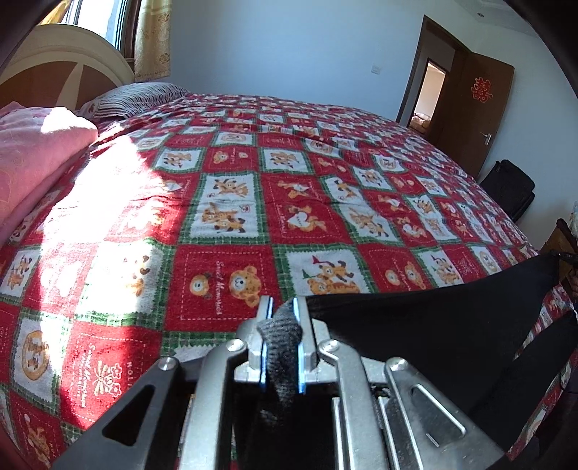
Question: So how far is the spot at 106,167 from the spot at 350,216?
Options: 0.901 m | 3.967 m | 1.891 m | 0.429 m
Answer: 0.429 m

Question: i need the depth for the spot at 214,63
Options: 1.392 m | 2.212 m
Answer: 1.392 m

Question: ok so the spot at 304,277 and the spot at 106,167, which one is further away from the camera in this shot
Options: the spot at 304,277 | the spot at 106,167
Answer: the spot at 106,167

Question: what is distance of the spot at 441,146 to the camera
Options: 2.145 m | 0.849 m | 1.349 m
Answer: 2.145 m

